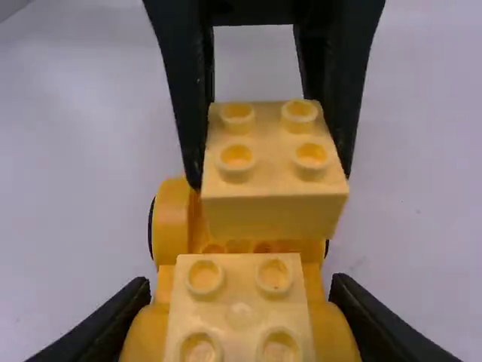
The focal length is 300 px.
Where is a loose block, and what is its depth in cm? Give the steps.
Location: (276, 215)
Edges: (203, 169), (342, 169)
Span in the image = 342 - 203 = 139 px
Physical span ≈ 3.2 cm
Distance from the camera = focal length × physical span / span in the image = 300 × 3.2 / 139 = 6.9 cm
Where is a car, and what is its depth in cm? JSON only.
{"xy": [172, 222], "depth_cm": 9.1}
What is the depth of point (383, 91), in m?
0.196
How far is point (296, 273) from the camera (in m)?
0.072
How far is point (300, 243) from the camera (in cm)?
8.9
